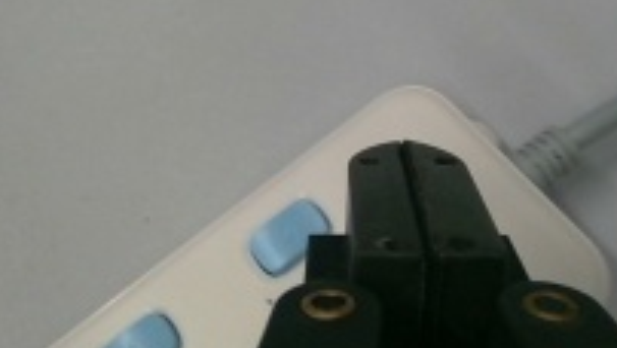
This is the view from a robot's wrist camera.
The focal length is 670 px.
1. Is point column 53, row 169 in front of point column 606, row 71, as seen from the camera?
No.
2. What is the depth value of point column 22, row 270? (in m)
0.202 meters.
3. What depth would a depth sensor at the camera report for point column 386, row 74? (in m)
0.198 meters.
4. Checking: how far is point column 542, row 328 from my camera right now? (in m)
0.066 meters.
